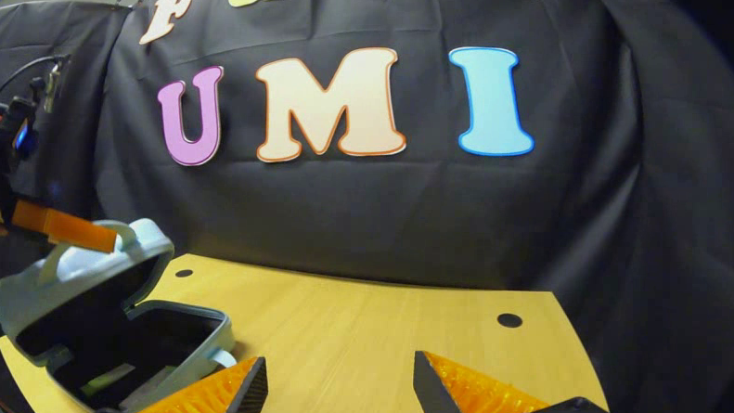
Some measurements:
Question: Pixel (535, 305) — depth?
[a] 33.1in [b] 22.2in
Answer: b

Question: Pixel (252, 16) — depth?
[a] 14.8in [b] 25.7in [c] 44.8in
Answer: b

Question: Pixel (160, 338) — depth?
[a] 16.3in [b] 8.7in
Answer: a

Question: Pixel (400, 254) — depth?
[a] 12.4in [b] 59.4in [c] 27.2in
Answer: c

Question: Pixel (498, 248) — depth?
[a] 10.4in [b] 25.7in [c] 16.4in [d] 40.2in
Answer: b

Question: Pixel (142, 47) — depth?
[a] 14.7in [b] 27.3in
Answer: b

Question: Could you estimate how far pixel (122, 73) is from the camera?
[a] 117.3in [b] 57.1in [c] 27.8in
Answer: c

Question: How far would I have to move to get from pixel (142, 47) to pixel (252, 16) in a straight line?
[a] 18.5in [b] 10.0in
Answer: a

